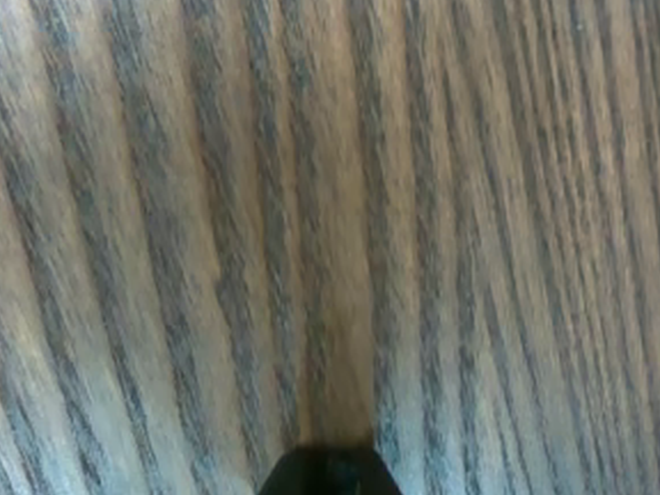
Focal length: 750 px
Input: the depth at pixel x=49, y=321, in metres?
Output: Somewhere near 0.087 metres.
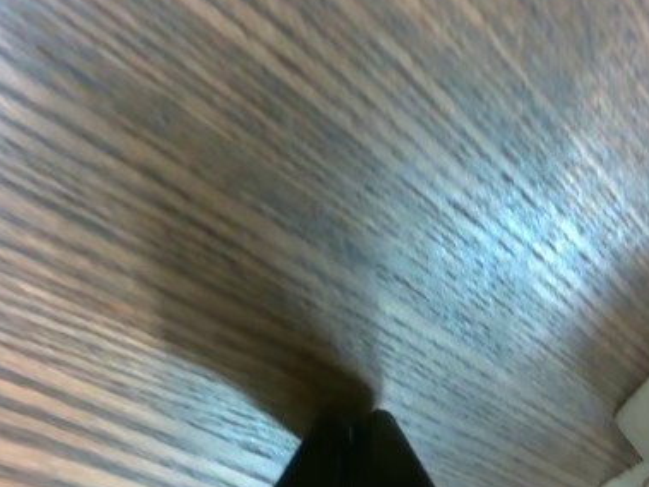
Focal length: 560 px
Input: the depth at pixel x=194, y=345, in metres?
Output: Somewhere near 0.080 metres.
